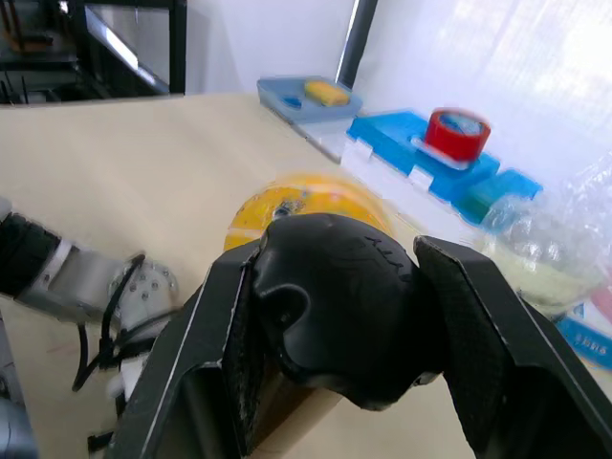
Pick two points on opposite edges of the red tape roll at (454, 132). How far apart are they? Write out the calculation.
Real size ≈ 9.2 cm
Edge pixels: (429, 121), (483, 146)
Size in pixels = √((483 − 429)² + (146 − 121)²) = 60 px
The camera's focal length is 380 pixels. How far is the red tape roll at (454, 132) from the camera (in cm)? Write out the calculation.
Depth = focal length × real size / size in pixels = 380 × 9.2 / 60 = 58.3 cm
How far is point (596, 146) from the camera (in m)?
0.66
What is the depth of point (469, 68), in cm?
79.1
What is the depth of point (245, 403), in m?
0.07
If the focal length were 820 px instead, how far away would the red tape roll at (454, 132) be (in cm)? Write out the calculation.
Depth = focal length × real size / size in pixels = 820 × 9.2 / 60 = 125.7 cm
